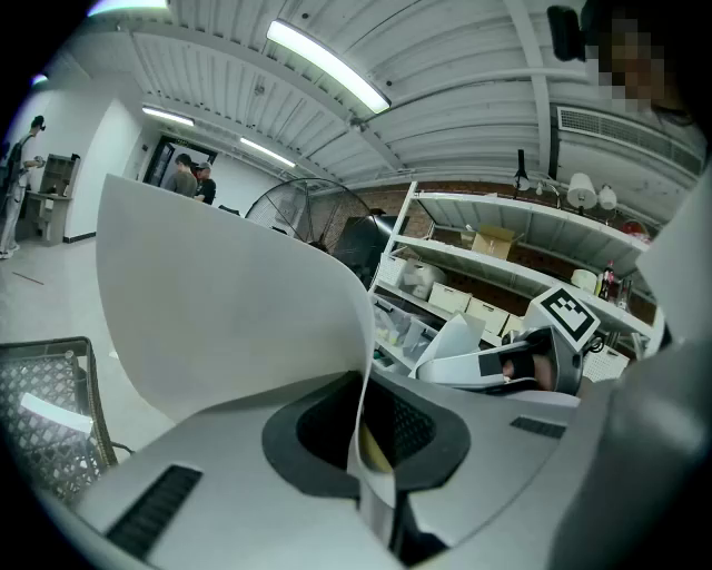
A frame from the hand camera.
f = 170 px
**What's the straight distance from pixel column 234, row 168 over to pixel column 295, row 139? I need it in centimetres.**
Approximately 256.1 cm.

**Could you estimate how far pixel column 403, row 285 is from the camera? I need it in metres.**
Approximately 1.293 m.

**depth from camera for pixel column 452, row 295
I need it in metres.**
Approximately 1.014 m.

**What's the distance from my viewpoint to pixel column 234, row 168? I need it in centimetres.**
Approximately 353.5 cm.

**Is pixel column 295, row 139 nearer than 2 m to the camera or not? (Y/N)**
N.

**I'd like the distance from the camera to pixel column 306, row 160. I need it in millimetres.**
Approximately 3213 mm.

